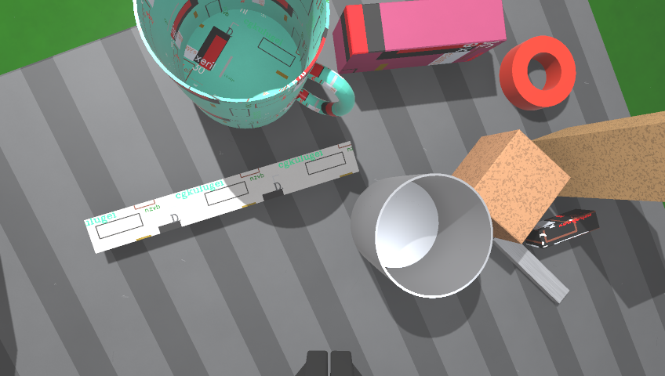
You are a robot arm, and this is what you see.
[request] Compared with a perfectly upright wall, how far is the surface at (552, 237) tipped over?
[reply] 90°.
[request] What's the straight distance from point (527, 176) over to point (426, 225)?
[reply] 88 millimetres.
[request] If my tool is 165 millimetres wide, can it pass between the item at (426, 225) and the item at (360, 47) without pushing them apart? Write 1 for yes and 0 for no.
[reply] 0
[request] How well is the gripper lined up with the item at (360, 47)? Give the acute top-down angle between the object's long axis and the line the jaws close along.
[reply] 9°.
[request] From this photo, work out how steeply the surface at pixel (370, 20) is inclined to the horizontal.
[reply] 0°.
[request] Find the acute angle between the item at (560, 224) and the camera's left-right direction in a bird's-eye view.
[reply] 17°.
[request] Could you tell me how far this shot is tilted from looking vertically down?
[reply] 10°.
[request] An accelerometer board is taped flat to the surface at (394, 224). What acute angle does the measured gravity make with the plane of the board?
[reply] 90°.
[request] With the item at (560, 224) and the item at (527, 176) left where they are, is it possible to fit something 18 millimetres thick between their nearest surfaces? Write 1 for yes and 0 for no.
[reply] 1
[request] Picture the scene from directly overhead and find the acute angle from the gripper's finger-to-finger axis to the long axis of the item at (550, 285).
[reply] 42°.
